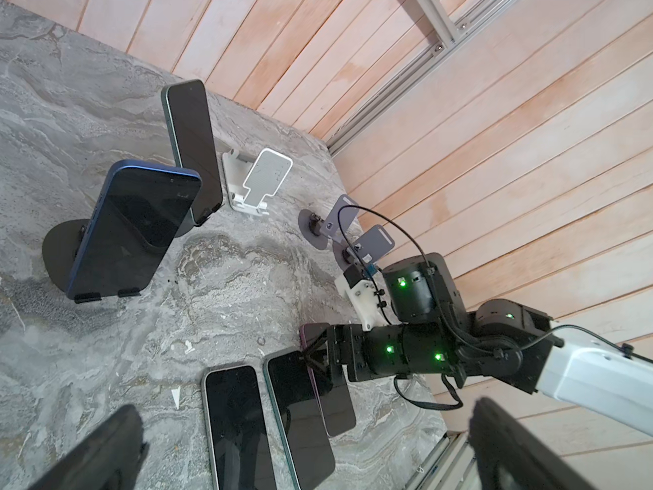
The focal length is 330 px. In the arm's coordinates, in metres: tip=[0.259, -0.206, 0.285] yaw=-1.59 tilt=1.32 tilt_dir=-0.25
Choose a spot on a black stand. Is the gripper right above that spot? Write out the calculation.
Black stand: pixel (60, 252)
Where the gripper would land: below the picture
Offset right in the picture ~ -0.077 m
Offset up in the picture ~ 0.187 m
Picture right, in the arm's axes = (cos(yaw), sin(yaw)) = (cos(-1.59), sin(-1.59)) = (-0.019, -1.000)
Picture up, in the arm's axes = (-sin(yaw), cos(yaw)) = (1.000, -0.019)
Move = offset right * picture right + offset up * picture up = -0.077 * (-0.019, -1.000) + 0.187 * (1.000, -0.019) = (0.188, 0.073) m
New position = tip + move = (0.259, -0.206) + (0.188, 0.073) = (0.447, -0.133) m
Distance to move = sqrt(0.188**2 + 0.073**2) = 0.202 m
Lined up (within 0.02 m)? 0.202 >= 0.02, so no
